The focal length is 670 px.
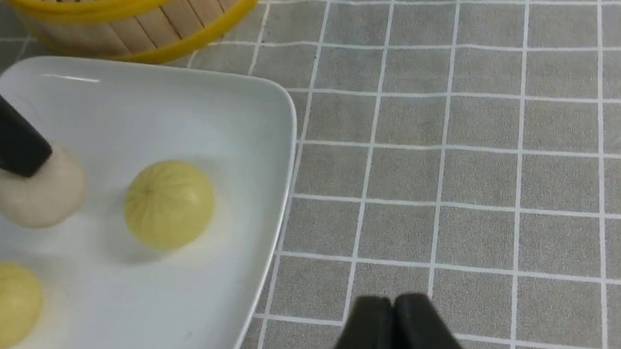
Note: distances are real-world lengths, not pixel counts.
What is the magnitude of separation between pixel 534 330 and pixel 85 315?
0.271 m

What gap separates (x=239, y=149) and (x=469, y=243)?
0.166 m

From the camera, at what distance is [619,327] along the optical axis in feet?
1.183

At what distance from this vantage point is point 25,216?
0.445m

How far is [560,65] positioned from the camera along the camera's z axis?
0.441m

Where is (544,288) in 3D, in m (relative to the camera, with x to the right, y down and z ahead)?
(0.134, 0.065, 0.379)

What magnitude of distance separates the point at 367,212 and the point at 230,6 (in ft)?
0.638

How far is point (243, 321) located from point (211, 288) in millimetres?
32

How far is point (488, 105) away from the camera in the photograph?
1.435ft

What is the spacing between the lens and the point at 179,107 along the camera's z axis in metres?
0.485

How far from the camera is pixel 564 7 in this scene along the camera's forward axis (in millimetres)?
461

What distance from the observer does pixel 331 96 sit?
469 millimetres

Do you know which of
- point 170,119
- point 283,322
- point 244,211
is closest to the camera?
point 283,322

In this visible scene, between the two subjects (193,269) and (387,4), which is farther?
(387,4)

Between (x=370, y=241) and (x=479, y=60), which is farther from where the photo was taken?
(x=479, y=60)

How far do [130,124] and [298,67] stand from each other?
12.6cm

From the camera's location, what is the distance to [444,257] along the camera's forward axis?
0.399m

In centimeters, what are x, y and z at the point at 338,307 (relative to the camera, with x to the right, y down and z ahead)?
(1.7, 7.9, 40.2)

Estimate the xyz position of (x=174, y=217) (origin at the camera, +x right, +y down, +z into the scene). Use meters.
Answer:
(-0.081, 0.026, 0.413)

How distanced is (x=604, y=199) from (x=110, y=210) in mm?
316

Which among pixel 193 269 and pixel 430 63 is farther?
pixel 430 63

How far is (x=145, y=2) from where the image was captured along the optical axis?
1.525ft

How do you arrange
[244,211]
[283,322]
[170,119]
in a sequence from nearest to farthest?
1. [283,322]
2. [244,211]
3. [170,119]
